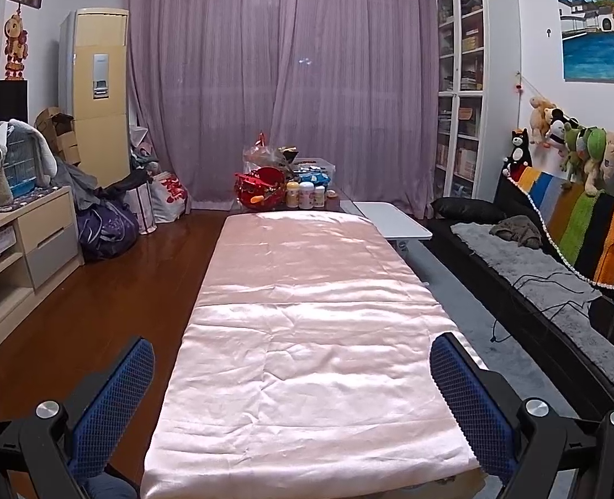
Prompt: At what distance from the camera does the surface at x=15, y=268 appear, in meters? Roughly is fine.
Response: ~1.15 meters

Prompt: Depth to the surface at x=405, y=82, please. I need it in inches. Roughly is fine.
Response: ~95 inches

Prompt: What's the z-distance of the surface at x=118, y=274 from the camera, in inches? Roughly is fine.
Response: ~64 inches

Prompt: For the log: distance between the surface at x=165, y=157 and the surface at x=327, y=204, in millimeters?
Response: ~1664 millimeters

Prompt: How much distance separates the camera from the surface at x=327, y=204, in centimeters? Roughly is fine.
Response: ~151 centimeters

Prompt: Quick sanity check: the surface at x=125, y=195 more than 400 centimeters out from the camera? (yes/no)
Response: no

